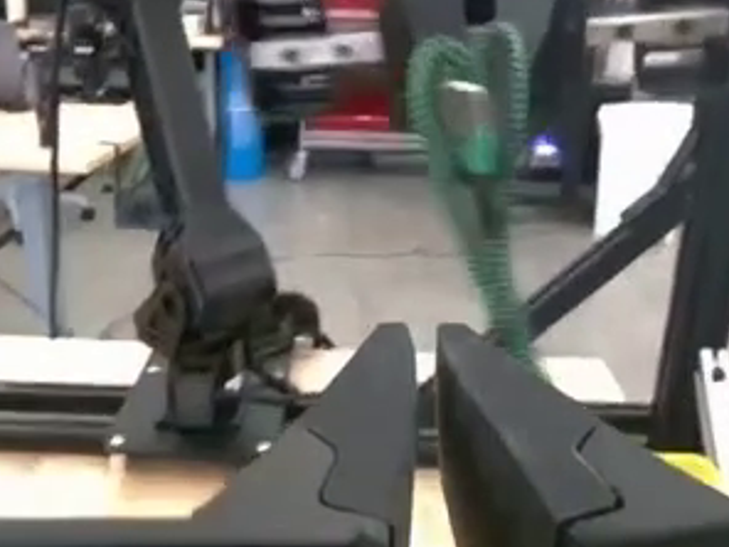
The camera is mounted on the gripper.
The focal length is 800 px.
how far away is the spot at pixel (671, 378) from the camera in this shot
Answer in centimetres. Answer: Looks like 58.6 cm.
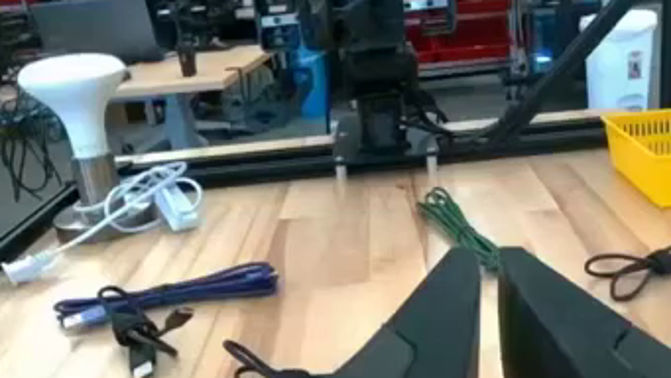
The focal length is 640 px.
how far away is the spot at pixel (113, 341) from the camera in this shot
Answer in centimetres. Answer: Looks like 49.2 cm.
